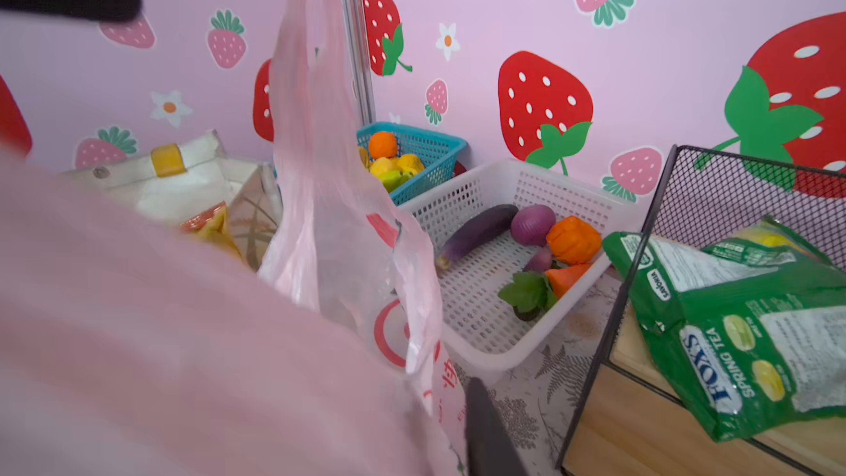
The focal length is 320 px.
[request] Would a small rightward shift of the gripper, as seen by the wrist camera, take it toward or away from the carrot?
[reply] toward
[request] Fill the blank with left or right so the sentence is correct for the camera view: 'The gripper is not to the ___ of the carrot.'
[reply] right
